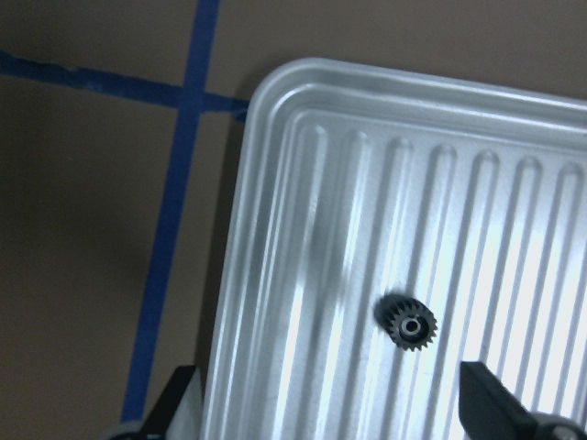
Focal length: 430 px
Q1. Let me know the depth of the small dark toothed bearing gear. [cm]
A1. I'd say 19.1 cm.

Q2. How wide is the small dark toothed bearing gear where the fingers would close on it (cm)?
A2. Best guess: 2.8 cm.

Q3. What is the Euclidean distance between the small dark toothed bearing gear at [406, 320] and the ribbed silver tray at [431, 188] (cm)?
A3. I get 6.1 cm.

